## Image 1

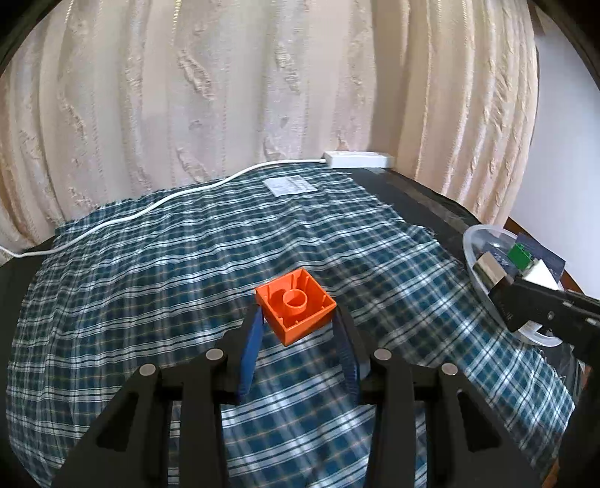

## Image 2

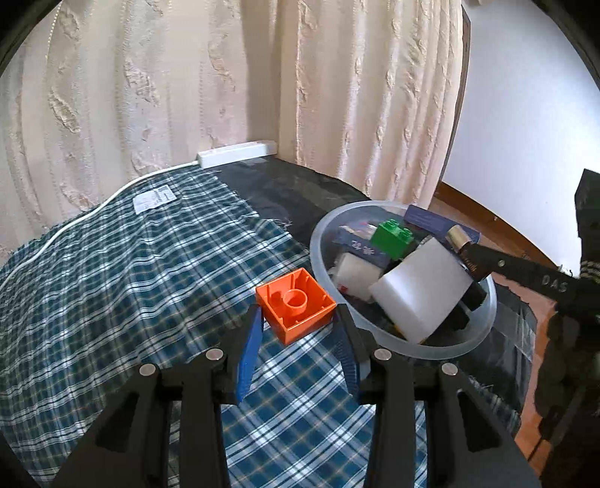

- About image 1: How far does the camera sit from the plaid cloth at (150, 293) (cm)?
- Maybe 20.9 cm.
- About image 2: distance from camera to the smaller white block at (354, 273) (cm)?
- Looks like 19.9 cm.
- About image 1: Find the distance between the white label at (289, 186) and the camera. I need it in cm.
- Close to 40.5 cm.
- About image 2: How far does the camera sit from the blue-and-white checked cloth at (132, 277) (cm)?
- Estimated at 20.8 cm.
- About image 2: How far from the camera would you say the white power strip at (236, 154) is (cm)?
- Its depth is about 46.8 cm.
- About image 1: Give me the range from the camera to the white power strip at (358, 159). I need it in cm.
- Somewhere near 49.5 cm.
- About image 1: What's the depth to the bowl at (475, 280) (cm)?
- About 19.9 cm.
